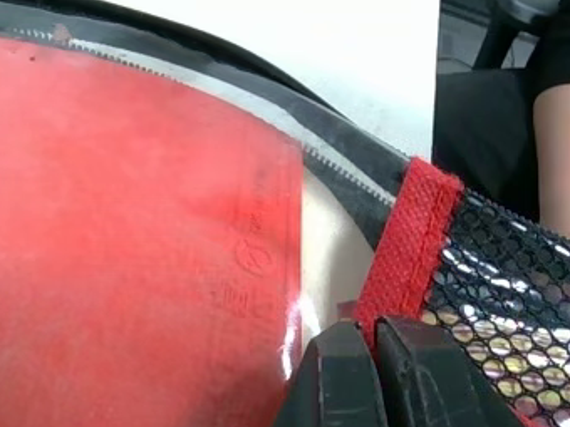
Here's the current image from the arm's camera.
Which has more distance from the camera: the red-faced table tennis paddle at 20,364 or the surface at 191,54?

surface at 191,54

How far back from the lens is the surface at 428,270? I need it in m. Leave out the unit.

0.116

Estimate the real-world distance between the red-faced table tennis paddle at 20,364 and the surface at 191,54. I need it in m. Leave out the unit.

0.087

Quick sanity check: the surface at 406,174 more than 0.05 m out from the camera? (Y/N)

Y

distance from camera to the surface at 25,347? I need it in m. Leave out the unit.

0.098

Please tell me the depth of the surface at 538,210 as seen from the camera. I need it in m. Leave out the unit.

0.729

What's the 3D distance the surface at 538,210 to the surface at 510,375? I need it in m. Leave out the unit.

0.669

